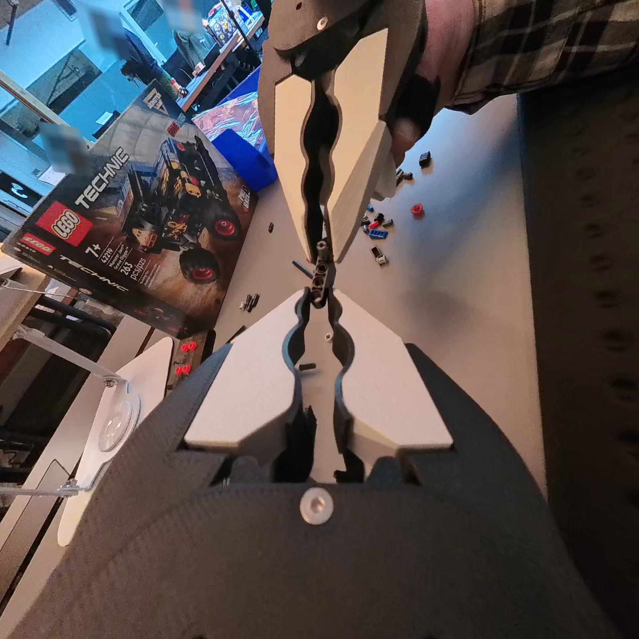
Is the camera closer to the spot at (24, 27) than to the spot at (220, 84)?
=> No.
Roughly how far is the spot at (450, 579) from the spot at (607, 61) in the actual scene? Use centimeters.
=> My estimate is 29.5 cm.
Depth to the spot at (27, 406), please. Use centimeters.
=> Roughly 104.4 cm.
